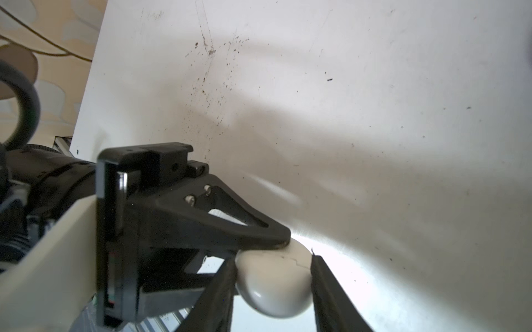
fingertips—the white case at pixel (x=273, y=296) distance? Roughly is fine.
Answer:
1 cm
